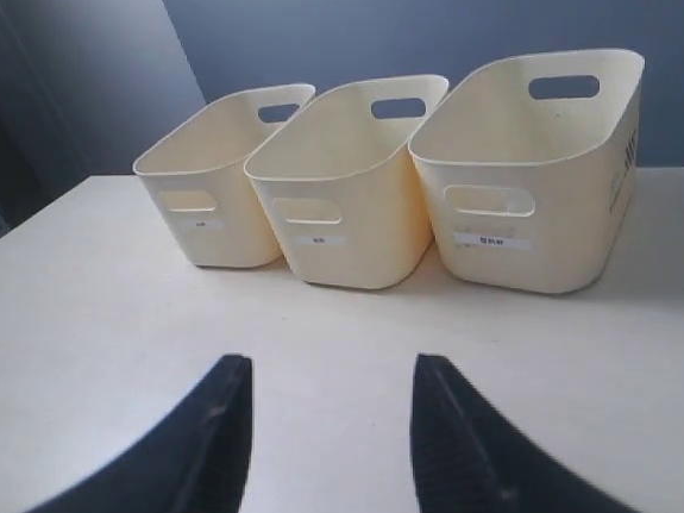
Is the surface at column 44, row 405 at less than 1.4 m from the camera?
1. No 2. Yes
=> 2
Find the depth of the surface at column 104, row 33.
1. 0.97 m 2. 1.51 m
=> 2
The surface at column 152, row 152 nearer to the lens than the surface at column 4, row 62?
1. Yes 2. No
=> 1
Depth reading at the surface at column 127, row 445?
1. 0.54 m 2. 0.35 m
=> 1
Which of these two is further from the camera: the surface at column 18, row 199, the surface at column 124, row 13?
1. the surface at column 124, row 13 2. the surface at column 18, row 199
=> 2
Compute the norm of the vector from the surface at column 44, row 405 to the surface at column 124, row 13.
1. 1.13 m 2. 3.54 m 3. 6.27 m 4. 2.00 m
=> 1
